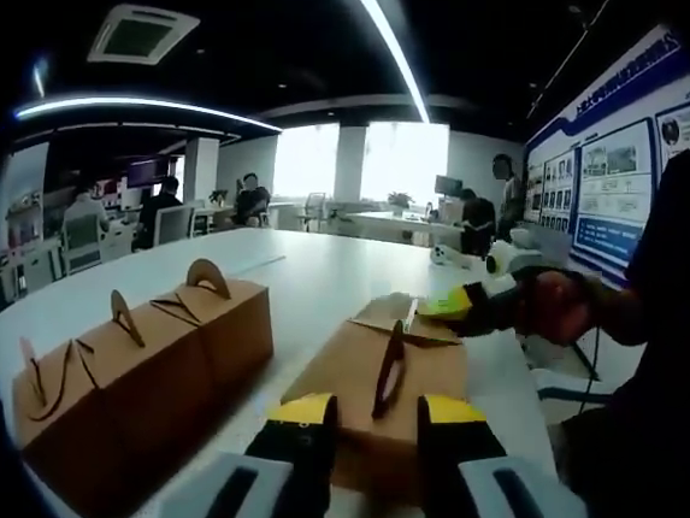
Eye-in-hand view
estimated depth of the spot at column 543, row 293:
188 millimeters.
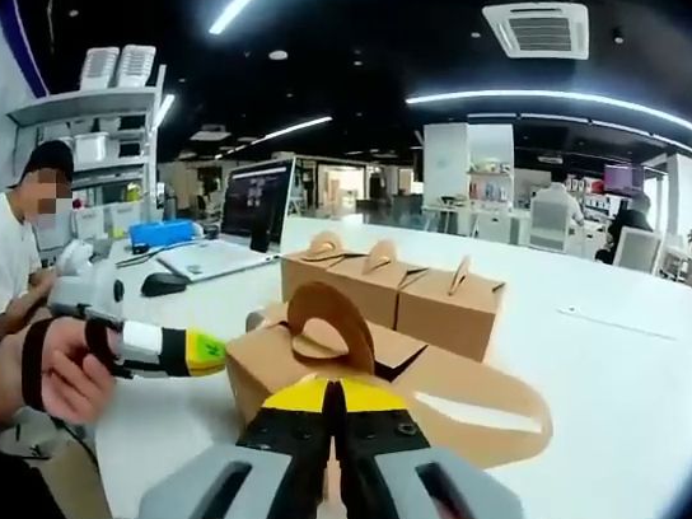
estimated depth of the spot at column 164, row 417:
162 millimeters.
